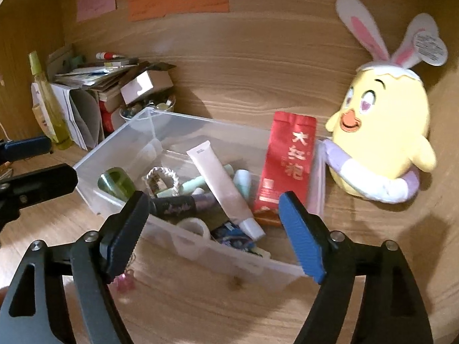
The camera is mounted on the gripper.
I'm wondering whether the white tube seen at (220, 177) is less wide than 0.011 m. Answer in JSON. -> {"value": false}
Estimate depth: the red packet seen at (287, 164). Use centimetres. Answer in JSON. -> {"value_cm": 22}
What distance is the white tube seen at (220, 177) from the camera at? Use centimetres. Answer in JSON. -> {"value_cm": 24}
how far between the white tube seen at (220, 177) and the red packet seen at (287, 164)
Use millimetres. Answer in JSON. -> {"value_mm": 80}
